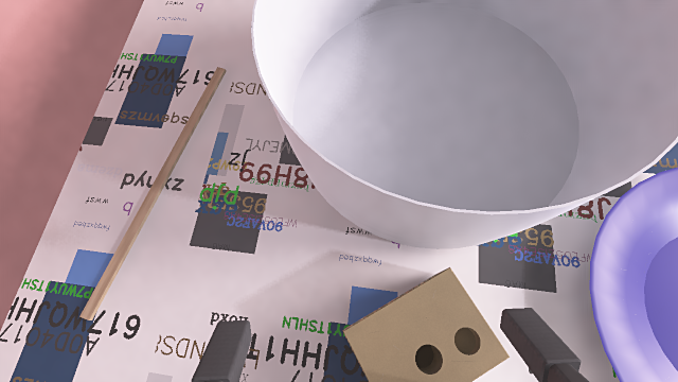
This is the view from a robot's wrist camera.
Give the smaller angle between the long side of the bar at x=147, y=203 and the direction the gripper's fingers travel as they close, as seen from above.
69 degrees

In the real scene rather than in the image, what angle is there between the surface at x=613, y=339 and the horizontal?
22 degrees

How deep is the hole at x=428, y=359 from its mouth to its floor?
2.5cm

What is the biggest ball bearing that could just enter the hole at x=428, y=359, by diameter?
1.5cm

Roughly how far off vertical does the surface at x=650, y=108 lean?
1 degree

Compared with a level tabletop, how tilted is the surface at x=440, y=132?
0 degrees

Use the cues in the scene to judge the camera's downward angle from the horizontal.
70 degrees

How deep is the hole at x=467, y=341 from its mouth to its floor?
0.9cm

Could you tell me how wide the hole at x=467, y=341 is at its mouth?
1.5cm

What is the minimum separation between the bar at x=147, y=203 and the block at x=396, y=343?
18.0cm

